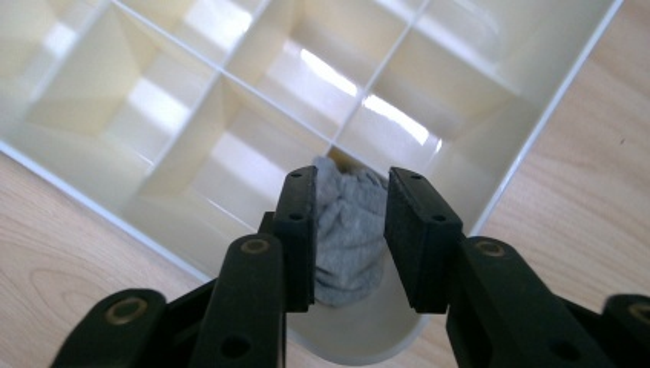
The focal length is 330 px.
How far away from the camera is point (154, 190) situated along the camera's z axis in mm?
153

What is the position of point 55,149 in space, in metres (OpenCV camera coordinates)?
(-0.108, -0.014, 0.133)

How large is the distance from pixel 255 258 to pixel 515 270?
0.163 feet

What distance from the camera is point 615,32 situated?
20.3 cm

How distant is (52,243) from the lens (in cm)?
18.4

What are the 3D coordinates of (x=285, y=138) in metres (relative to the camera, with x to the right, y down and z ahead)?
(-0.022, -0.026, 0.190)

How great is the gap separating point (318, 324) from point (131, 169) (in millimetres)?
123

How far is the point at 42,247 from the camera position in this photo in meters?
0.18

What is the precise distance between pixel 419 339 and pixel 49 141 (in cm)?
20.5

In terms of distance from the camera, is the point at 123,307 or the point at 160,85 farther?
the point at 160,85

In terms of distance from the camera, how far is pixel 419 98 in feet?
0.64

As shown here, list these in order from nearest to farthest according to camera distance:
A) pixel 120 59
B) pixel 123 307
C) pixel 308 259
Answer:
1. pixel 123 307
2. pixel 308 259
3. pixel 120 59

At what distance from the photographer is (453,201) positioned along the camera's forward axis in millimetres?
143

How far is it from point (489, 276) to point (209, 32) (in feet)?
0.64

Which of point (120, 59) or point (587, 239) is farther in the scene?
point (587, 239)

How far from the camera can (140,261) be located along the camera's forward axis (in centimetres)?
18.5

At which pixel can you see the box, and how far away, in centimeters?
[368,115], 19.3 centimeters

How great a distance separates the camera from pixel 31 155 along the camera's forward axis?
0.375 feet
